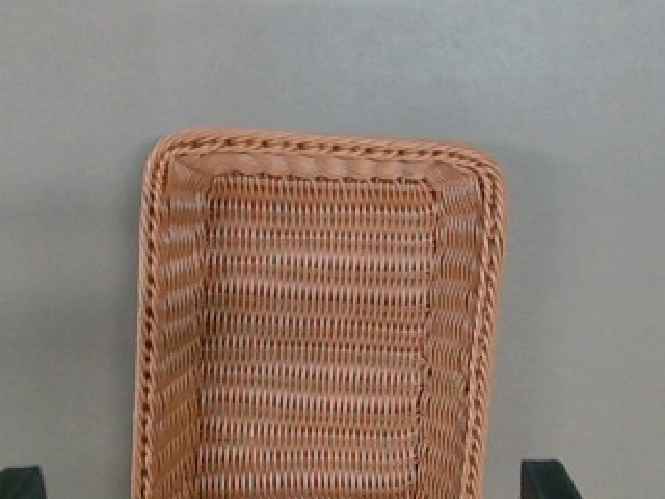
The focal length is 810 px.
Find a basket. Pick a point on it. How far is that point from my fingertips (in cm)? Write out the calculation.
Where the fingertips would meet: pixel (284, 477), depth ≈ 16.4 cm
Basket: pixel (321, 269), depth ≈ 59.3 cm
Ahead = object depth - fingertip depth = 59.3 - 16.4 = 42.9 cm
Right of the fingertips ≈ -0.1 cm
Down from the fingertips ≈ 0.3 cm
Distance = √(ahead² + right² + down²) = √(42.9² + (-0.1)² + 0.3²) = 42.9 cm
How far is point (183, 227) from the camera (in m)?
0.564
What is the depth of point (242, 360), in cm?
59.9
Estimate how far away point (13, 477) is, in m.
0.141
